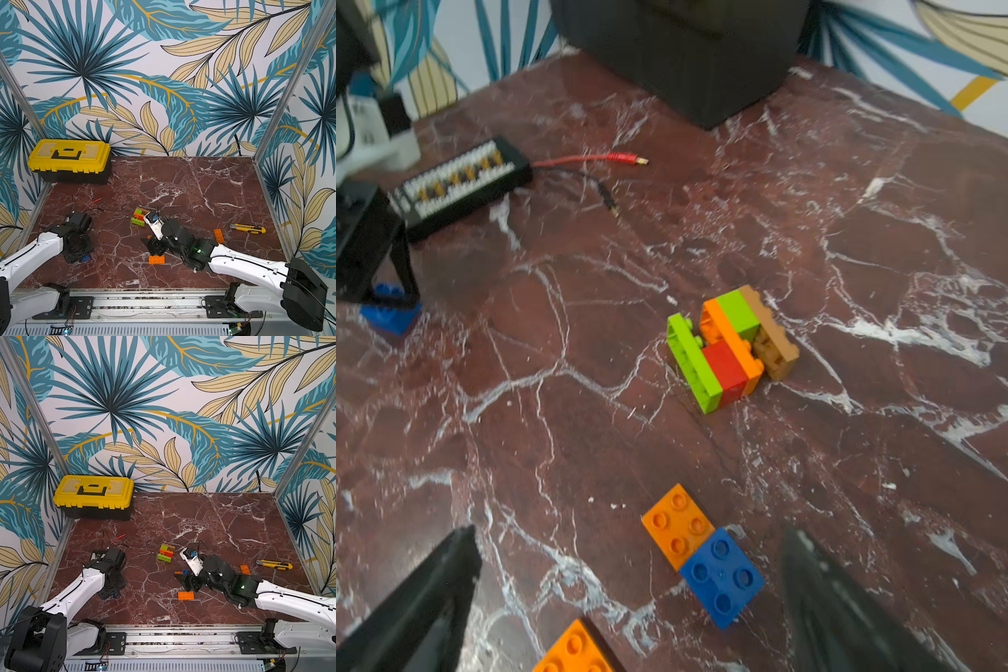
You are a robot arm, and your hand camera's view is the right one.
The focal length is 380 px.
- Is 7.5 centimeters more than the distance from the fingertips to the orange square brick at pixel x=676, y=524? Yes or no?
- no
